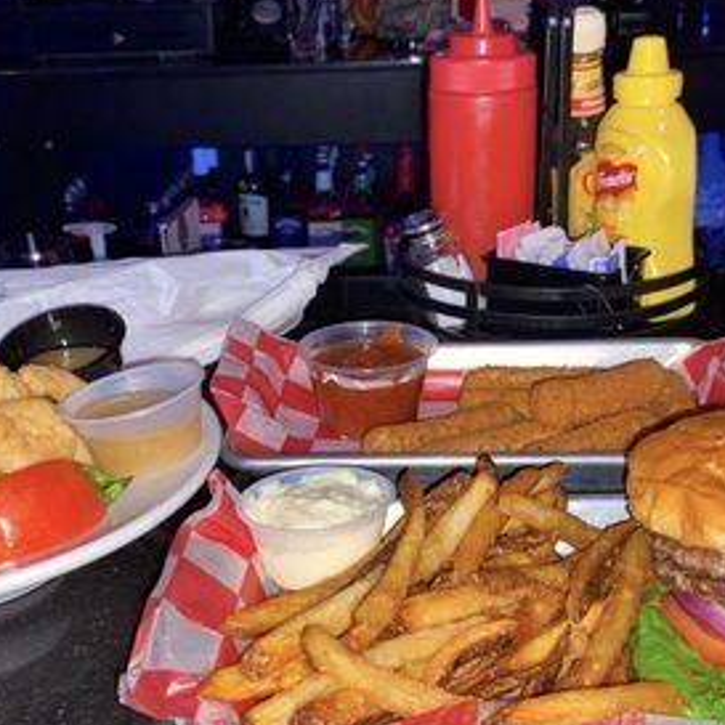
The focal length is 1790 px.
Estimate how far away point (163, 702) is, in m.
0.665
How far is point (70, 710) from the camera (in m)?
0.694
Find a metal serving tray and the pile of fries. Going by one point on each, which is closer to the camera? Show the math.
Metal serving tray: at (497, 354), depth: about 95.4 cm
Pile of fries: at (455, 622), depth: about 68.7 cm
Compare the depths: 68.7 < 95.4
Closer to the camera: pile of fries
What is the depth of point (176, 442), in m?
0.813
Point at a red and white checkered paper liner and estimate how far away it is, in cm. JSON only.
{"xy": [200, 651], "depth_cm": 69.3}
